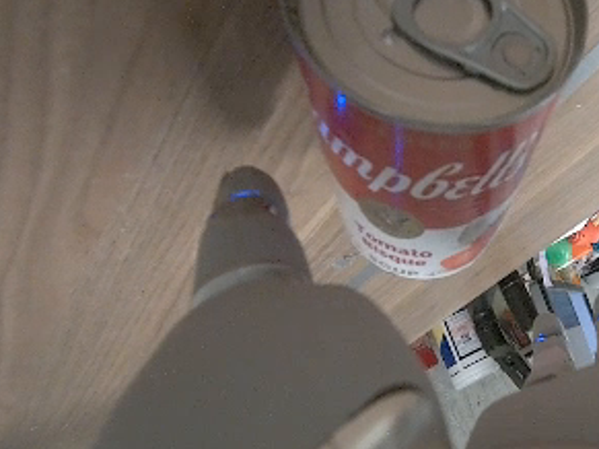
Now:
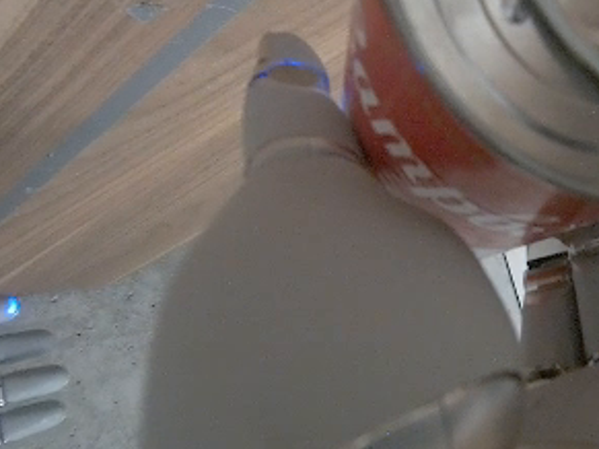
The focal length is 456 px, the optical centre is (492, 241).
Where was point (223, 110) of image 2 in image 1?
[391, 298]
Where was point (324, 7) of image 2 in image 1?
hidden
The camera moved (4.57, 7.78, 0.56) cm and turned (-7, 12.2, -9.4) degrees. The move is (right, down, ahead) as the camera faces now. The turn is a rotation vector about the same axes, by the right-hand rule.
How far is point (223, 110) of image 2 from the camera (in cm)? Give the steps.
Match in image 1: (391, 298)
Lens distortion: small, but non-square pixels can throw off triangulation
Depth ≈ 38.7 cm
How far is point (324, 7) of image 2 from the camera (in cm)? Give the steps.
Match in image 1: hidden, so can't triangulate
Depth ≈ 31.0 cm
